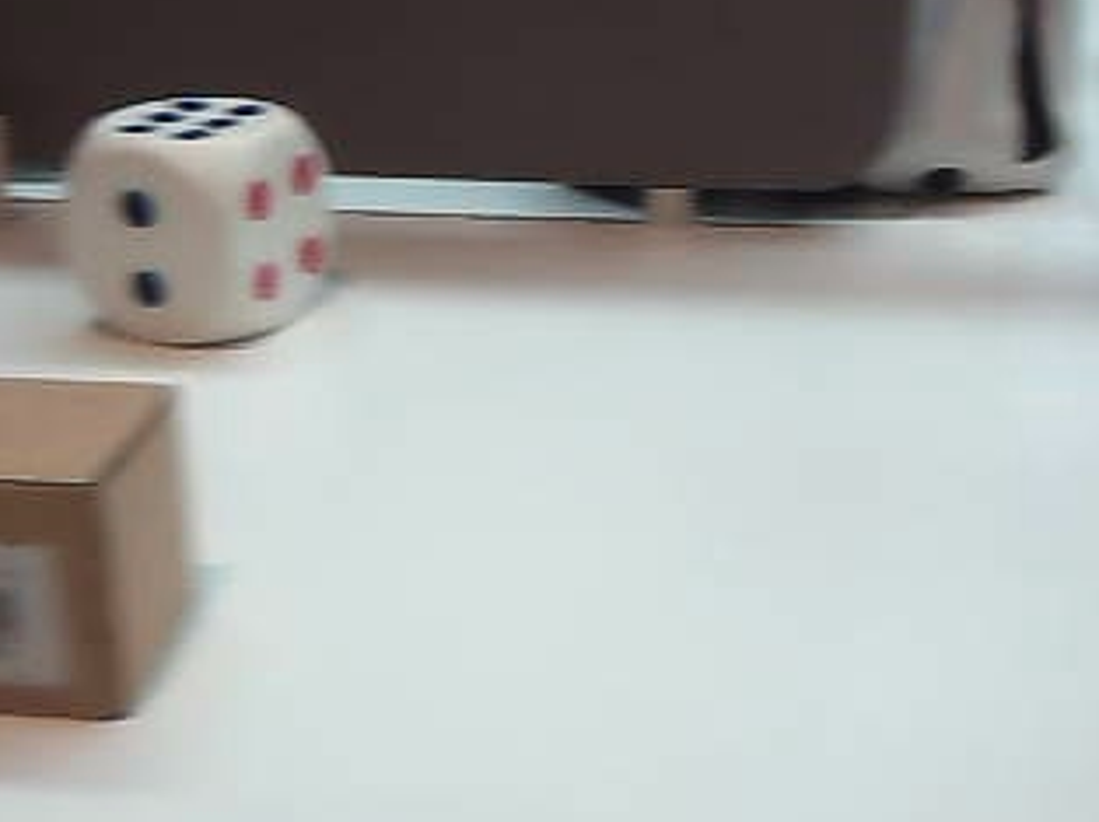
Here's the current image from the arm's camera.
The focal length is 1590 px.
required jaw opening for the large white die @ (201, 236) - 10.5 centimeters
sensor-to-large white die @ (201, 236) distance - 61.0 centimeters
